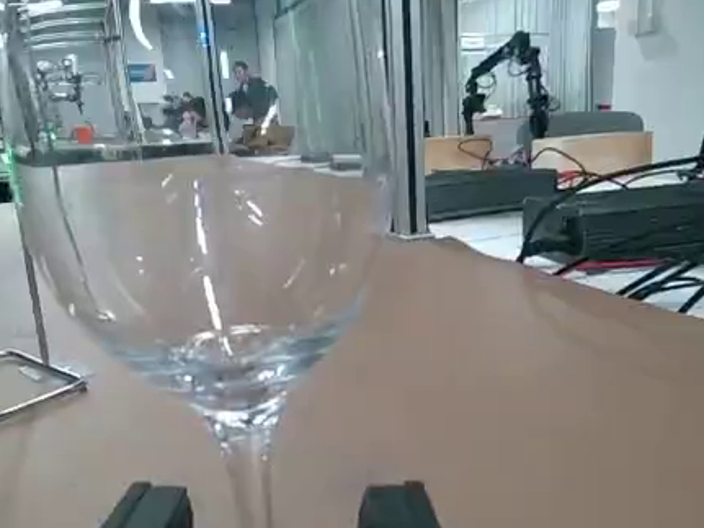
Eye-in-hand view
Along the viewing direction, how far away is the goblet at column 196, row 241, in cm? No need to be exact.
11
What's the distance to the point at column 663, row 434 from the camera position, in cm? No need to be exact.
30
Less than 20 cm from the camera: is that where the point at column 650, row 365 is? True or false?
False.
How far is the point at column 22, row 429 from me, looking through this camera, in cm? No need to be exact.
34
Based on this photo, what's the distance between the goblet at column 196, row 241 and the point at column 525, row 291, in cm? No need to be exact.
48
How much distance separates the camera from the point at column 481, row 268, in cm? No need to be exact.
64
